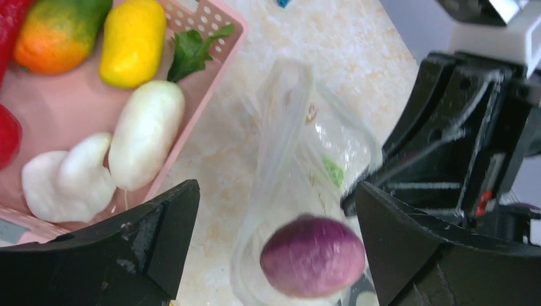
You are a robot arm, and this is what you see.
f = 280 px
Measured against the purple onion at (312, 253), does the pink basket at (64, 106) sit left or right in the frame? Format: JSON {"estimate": "left"}
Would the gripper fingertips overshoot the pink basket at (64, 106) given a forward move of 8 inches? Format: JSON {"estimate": true}
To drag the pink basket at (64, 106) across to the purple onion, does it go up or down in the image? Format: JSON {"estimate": "down"}
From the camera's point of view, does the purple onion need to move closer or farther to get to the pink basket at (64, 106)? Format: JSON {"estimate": "farther"}
